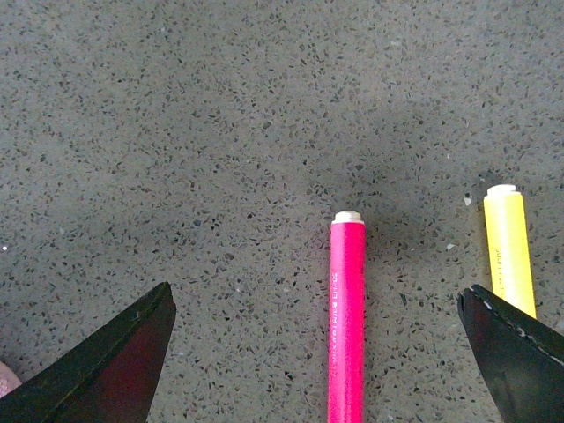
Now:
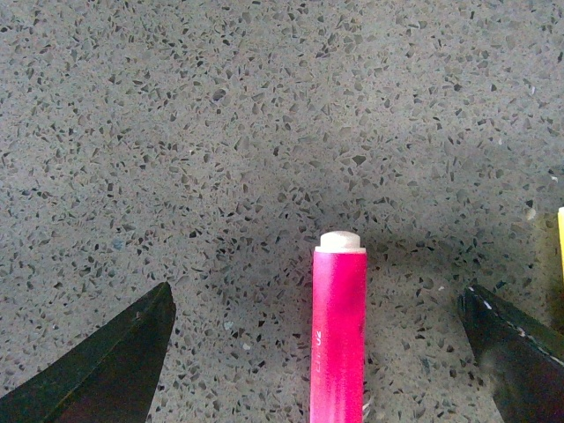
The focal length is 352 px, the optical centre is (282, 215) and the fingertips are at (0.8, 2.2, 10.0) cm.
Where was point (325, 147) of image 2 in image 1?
[337, 159]
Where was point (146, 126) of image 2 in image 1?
[218, 145]
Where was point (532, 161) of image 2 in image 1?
[468, 168]
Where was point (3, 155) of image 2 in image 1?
[117, 164]
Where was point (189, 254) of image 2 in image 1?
[247, 229]
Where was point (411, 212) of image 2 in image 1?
[392, 201]
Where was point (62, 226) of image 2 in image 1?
[158, 211]
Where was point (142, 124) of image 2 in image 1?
[214, 143]
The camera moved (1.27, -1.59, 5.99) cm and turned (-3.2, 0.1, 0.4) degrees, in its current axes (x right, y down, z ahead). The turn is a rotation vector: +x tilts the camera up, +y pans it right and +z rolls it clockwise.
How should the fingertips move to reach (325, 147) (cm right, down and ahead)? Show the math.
Same point in image 1: (337, 159)
Lens distortion: small
Without the rotation = (337, 159) rotated by (3.2, -0.1, -0.4) degrees = (336, 138)
Parallax in x = 336 - 325 = 11 px
Pixels from centre = 336 - 282 = 54 px
Depth = (focal length * move right - pixels from centre * move ahead) / parallax = (352 * 1.27 - 54 * 5.99) / 11 = (447.04 - 323.46) / 11 = 123.58 / 11 = 11.2 cm
Right of the camera = (x - centre x) * depth / focal length = (325 - 282) * 11.2 / 352 = 1.4 cm
Down from the camera = (y - centre y) * depth / focal length = (147 - 215) * 11.2 / 352 = -2.2 cm
From the fingertips = (right, down, depth) - fingertips = (1.4, -2.2, 11.2) - (0.8, 2.2, 10.0) = (0.6, -4.4, 1.2) cm
If I closed now, would that point be between the fingertips? no
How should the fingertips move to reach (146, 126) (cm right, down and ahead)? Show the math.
Same point in image 1: (218, 145)
Lens distortion: small
Without the rotation = (218, 145) rotated by (3.2, -0.1, -0.4) degrees = (216, 125)
Parallax in x = 216 - 146 = 70 px
Pixels from centre = 216 - 282 = -66 px
Depth = (focal length * move right - pixels from centre * move ahead) / parallax = (352 * 1.27 - (-66) * 5.99) / 70 = (447.04 - (-395.34)) / 70 = 842.38 / 70 = 12.0 cm
Right of the camera = (x - centre x) * depth / focal length = (146 - 282) * 12.0 / 352 = -4.6 cm
Down from the camera = (y - centre y) * depth / focal length = (126 - 215) * 12.0 / 352 = -3.0 cm
From the fingertips = (right, down, depth) - fingertips = (-4.6, -3.0, 12.0) - (0.8, 2.2, 10.0) = (-5.4, -5.2, 2.0) cm
If I closed now, would that point be between the fingertips? no
